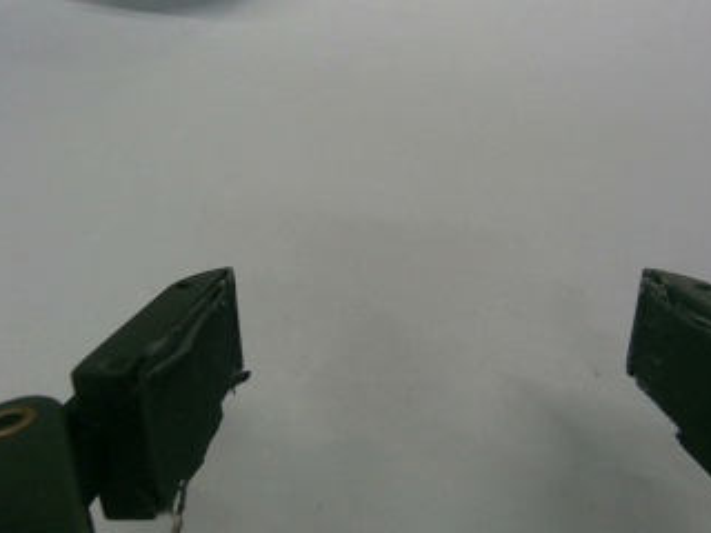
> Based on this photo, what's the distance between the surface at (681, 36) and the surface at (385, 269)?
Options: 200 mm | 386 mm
200 mm
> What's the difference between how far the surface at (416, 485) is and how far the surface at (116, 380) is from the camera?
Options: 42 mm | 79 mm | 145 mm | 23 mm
42 mm
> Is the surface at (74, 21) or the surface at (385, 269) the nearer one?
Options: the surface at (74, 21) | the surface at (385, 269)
the surface at (385, 269)
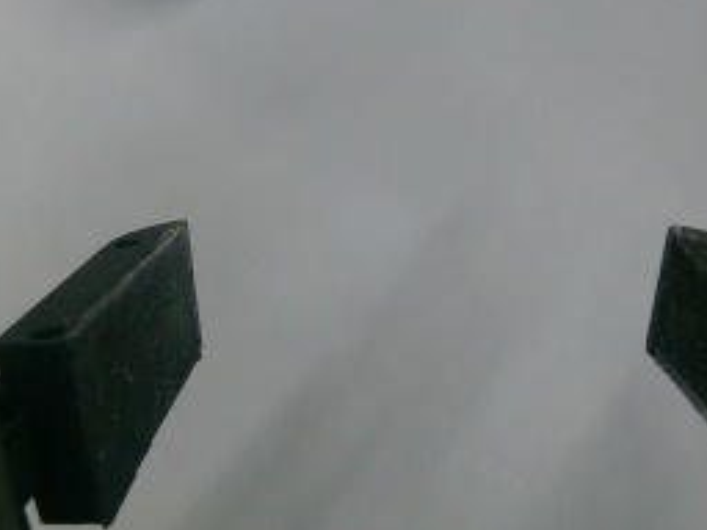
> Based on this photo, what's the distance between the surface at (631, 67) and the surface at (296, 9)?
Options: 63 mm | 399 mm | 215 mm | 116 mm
116 mm
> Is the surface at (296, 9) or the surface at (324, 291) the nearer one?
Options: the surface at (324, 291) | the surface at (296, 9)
the surface at (324, 291)
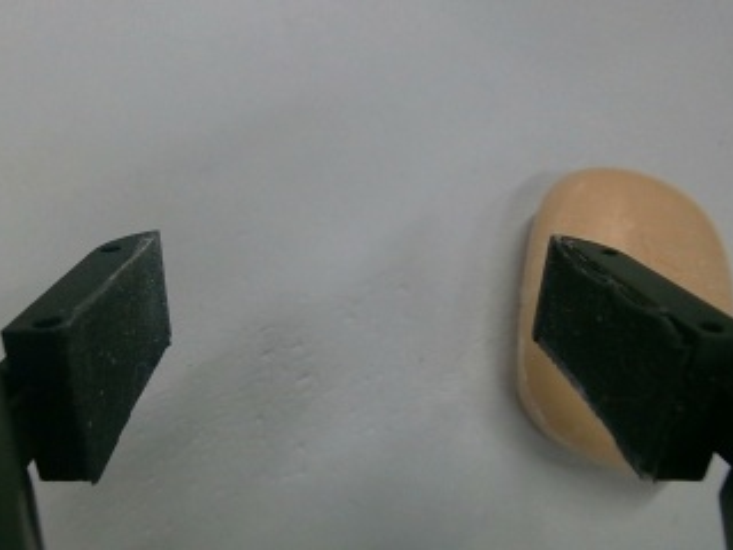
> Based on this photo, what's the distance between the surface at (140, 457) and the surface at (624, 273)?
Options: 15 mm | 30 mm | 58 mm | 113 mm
113 mm
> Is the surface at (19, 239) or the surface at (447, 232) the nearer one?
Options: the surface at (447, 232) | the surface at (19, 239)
the surface at (19, 239)
